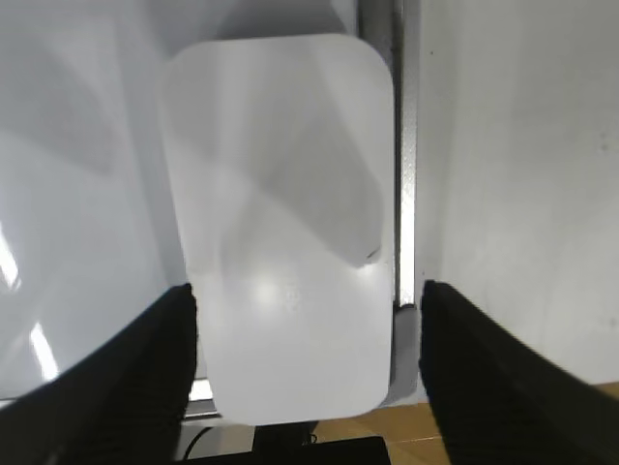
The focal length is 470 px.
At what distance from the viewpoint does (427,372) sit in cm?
11.5

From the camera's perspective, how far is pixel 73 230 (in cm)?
16.5

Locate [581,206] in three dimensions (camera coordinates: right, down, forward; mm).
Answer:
(104, -3, 185)

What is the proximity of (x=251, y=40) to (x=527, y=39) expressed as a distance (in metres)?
0.092

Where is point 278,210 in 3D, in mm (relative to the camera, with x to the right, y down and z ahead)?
(-9, -1, 133)

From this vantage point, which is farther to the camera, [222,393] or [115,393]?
[222,393]

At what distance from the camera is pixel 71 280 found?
174mm

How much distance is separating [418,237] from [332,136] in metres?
0.076

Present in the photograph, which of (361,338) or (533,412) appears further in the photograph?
(361,338)

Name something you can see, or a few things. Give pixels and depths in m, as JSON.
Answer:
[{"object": "eraser", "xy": [281, 223], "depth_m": 0.135}]

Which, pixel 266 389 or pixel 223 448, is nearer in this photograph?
pixel 266 389

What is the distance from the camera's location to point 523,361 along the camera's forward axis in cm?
8.2

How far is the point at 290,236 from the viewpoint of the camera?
137mm

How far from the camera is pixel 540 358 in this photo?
84 millimetres

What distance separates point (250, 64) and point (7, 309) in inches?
5.25

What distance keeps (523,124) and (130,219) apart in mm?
141

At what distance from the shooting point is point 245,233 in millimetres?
136

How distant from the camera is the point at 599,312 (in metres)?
0.211
